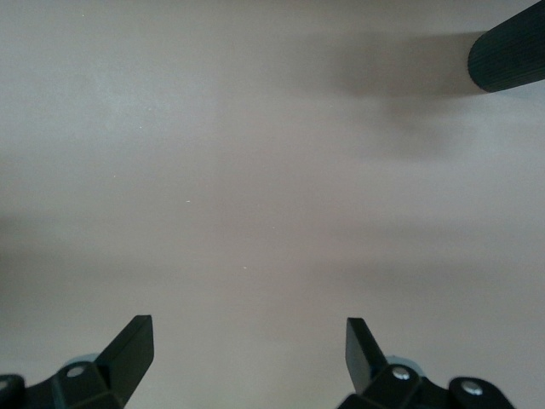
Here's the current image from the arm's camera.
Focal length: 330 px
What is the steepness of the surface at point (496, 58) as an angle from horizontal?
82 deg
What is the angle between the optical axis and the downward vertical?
9 deg
